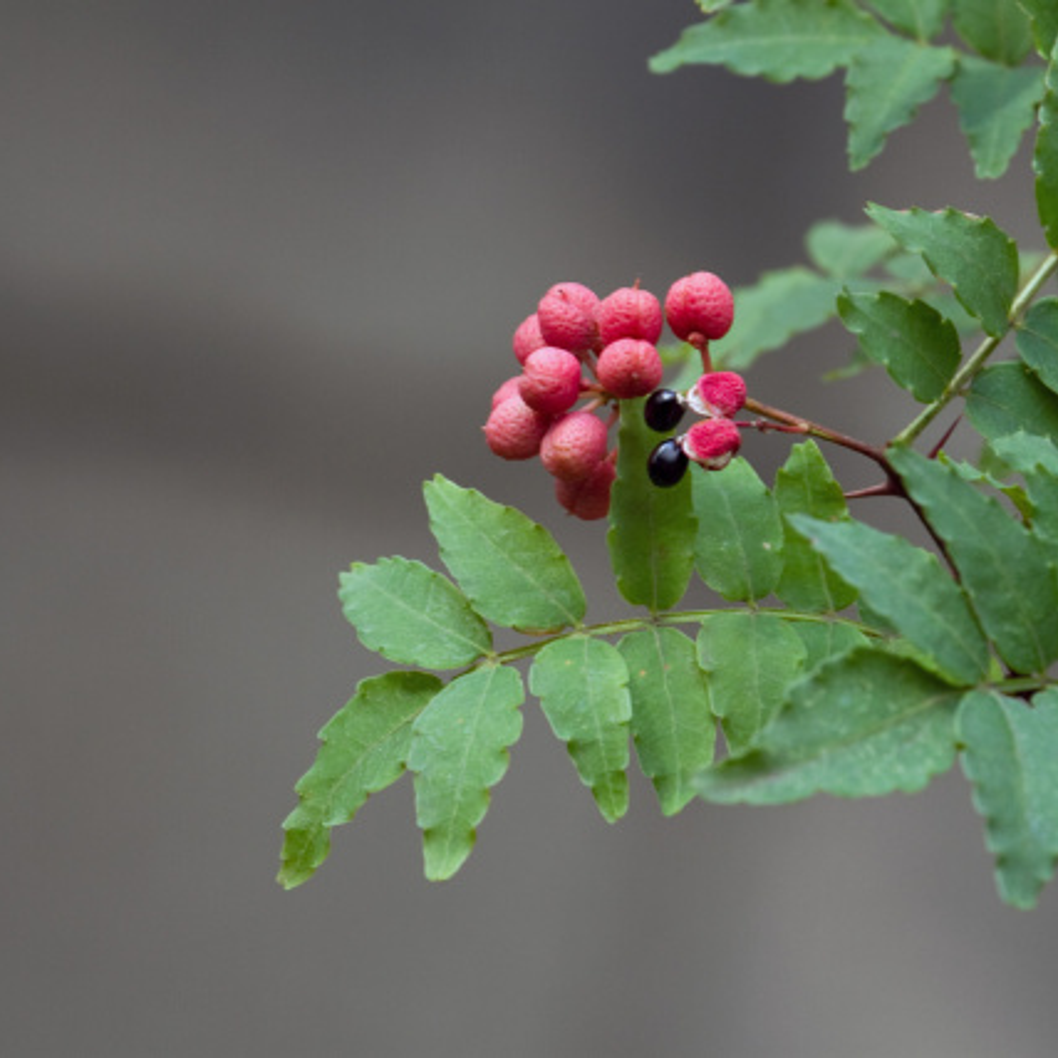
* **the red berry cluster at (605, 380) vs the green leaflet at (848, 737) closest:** green leaflet
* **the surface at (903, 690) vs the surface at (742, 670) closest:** surface at (903, 690)
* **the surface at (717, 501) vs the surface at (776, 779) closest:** surface at (776, 779)
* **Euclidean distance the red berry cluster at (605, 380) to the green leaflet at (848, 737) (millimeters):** 41
